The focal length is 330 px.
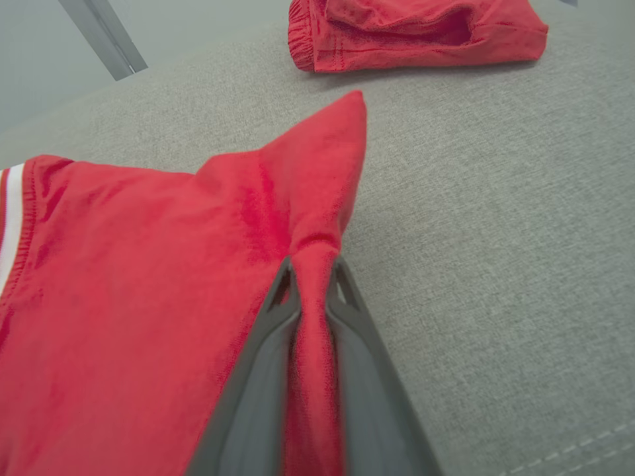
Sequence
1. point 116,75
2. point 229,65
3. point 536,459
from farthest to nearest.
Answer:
point 116,75 > point 229,65 > point 536,459

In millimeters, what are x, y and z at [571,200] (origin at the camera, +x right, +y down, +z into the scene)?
(113, -17, 149)

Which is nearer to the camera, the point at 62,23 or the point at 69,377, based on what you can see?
the point at 69,377

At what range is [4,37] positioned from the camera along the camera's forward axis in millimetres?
534

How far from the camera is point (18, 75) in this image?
0.581m

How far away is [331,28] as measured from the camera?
20.5cm

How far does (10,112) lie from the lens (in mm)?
620

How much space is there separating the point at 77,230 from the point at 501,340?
194 millimetres

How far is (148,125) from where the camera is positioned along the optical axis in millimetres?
253

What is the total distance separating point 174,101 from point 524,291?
0.281 meters

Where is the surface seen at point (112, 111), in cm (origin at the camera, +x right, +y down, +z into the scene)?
(-19.1, -11.8, 29.1)

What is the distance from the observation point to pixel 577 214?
0.144 meters

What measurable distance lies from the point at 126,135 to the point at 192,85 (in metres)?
0.074

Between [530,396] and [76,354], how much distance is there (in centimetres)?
17.1

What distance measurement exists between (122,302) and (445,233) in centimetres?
14.2

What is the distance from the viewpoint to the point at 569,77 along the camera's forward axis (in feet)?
0.636

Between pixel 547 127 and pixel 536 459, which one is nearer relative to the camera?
pixel 536 459

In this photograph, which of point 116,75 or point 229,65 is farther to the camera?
point 116,75

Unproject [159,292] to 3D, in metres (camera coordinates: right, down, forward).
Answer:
(-0.061, 0.021, 0.124)

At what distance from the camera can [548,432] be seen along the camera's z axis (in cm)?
11.0

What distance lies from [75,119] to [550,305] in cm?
40.2

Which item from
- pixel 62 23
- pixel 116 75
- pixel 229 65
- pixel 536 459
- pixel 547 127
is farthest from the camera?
pixel 116 75

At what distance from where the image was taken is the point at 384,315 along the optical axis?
136mm
